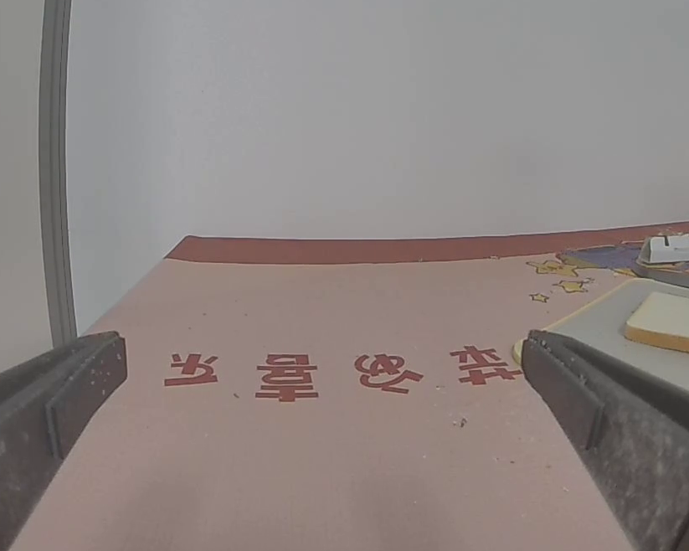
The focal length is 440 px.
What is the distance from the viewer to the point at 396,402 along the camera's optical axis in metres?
0.294

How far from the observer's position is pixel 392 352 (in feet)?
1.167

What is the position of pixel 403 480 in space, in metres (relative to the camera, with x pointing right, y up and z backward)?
(0.031, -0.107, -0.229)

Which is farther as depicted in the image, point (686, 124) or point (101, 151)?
point (686, 124)

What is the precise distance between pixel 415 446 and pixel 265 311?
212 mm

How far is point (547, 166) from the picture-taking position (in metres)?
0.669

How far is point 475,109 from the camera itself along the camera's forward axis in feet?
2.061

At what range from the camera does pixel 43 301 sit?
0.302m

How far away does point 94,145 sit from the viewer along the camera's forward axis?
23.41 inches

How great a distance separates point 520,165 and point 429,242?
7.65 inches

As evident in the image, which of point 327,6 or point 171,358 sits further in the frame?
point 327,6

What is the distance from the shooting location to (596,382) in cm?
8.5

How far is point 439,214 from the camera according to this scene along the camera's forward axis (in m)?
0.676

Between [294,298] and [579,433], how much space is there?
37.8 centimetres

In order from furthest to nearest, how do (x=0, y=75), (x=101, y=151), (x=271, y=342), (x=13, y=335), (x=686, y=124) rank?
(x=686, y=124), (x=101, y=151), (x=271, y=342), (x=13, y=335), (x=0, y=75)

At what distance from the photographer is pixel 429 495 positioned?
218mm

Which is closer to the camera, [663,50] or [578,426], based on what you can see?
[578,426]

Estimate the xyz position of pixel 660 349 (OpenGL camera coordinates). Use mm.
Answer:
(251, -75, -323)

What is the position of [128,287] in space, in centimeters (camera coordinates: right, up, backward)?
(-34.6, -3.4, -67.6)

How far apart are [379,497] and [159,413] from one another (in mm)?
139

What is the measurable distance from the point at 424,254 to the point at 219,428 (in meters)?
0.410

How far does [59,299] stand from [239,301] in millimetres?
173

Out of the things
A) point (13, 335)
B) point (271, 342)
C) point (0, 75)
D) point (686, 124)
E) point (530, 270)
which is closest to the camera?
point (0, 75)
